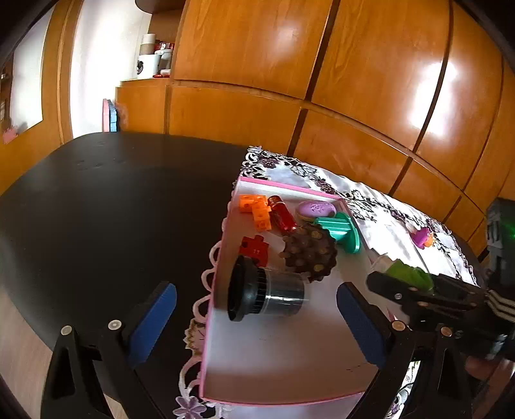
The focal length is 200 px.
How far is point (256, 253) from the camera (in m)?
0.21
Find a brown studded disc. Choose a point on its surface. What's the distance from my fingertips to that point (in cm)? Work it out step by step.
Where the fingertips would meet: pixel (255, 277), depth ≈ 13.1 cm
Brown studded disc: pixel (310, 253), depth ≈ 19.2 cm
Forward = object depth - fingertip depth = 19.2 - 13.1 = 6.1 cm
Right of the fingertips ≈ 5.5 cm
Down from the fingertips ≈ -0.7 cm
Straight-line distance = sqrt(forward^2 + right^2 + down^2) = sqrt(6.1^2 + 5.5^2 + (-0.7)^2) = 8.2 cm
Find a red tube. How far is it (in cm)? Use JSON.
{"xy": [282, 217], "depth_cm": 26.4}
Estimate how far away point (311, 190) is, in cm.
32.5
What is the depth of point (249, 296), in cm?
14.1
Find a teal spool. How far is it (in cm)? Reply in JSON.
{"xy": [341, 227], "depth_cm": 25.3}
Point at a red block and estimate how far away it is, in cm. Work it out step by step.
Position in the image: (254, 249)
Opposite edges: (239, 250), (268, 251)
Size in the image = sqrt((268 - 239)^2 + (251 - 250)^2) = 29 px
True size ≈ 3.2 cm
Distance from the camera = focal length * true size / size in the image = 200 * 3.2 / 29 = 22.1 cm
